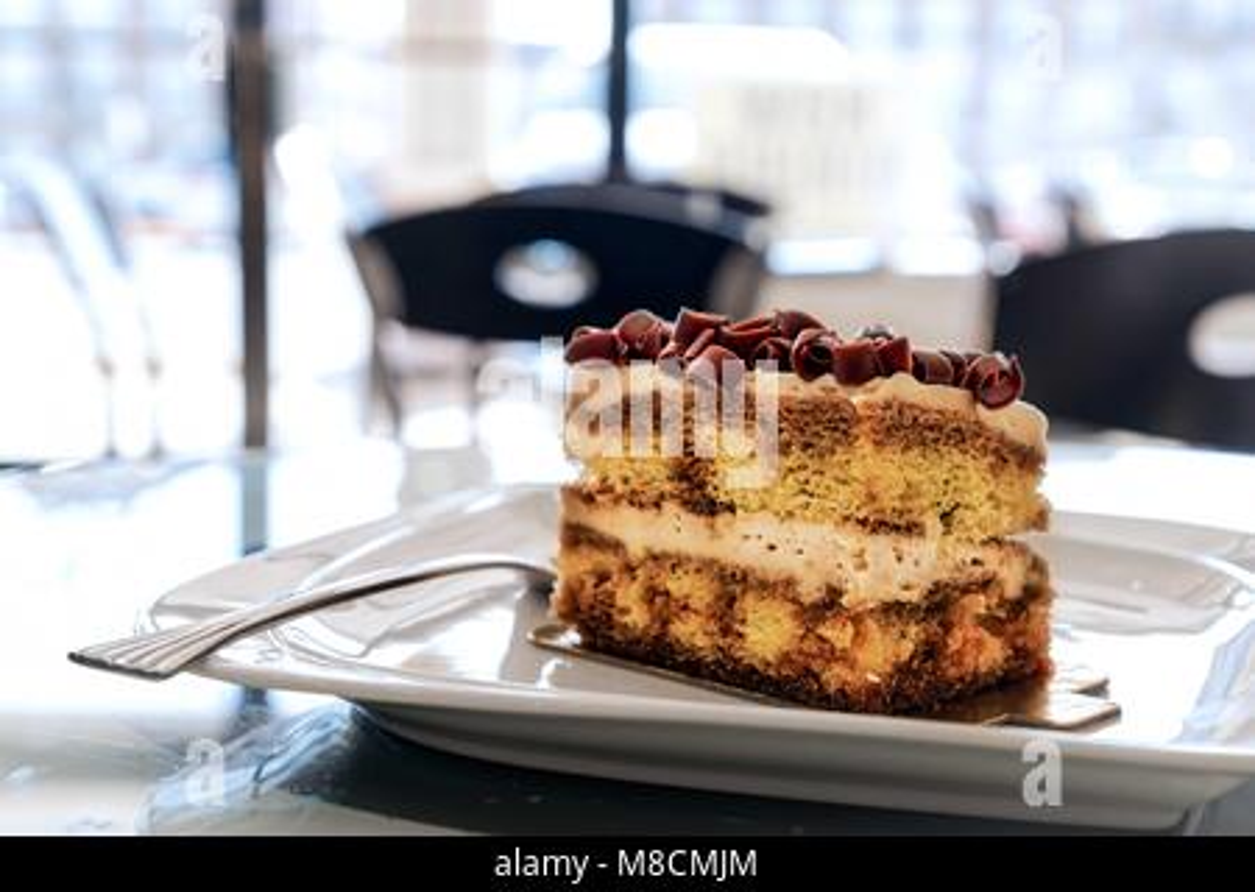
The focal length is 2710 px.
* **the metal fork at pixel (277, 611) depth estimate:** 57.1 centimeters.
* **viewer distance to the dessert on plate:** 59.7 centimeters.
